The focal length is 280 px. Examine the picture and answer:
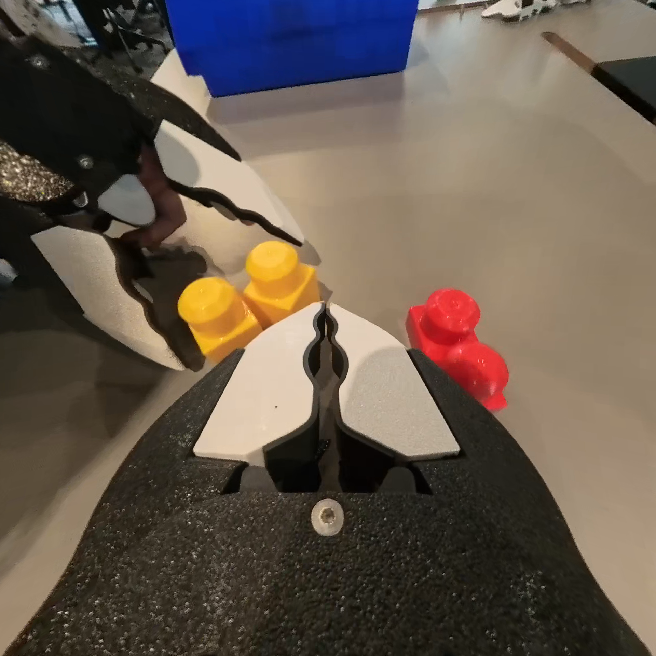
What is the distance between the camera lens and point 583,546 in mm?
117

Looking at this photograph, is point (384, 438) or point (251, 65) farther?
point (251, 65)

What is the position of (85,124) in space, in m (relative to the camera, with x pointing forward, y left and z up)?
(0.128, 0.113, 0.095)

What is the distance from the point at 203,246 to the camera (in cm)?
23.1

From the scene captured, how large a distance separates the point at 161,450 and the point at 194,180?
140mm

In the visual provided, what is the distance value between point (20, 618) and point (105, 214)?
19.4 centimetres

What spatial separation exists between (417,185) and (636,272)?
167mm

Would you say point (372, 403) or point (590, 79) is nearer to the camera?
point (372, 403)

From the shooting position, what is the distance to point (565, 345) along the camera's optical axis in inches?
6.40

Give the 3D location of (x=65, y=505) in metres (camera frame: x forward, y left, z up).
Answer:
(0.142, 0.135, -0.091)

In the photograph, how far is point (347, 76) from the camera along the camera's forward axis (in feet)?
1.208

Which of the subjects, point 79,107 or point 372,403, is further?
point 79,107

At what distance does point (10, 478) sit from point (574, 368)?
31.9 cm

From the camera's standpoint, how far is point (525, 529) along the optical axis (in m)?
0.050

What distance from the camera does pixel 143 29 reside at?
3074 millimetres

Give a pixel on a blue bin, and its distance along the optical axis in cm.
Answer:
(291, 42), 33.2 cm

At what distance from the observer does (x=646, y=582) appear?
110 mm

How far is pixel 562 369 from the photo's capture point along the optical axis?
155mm
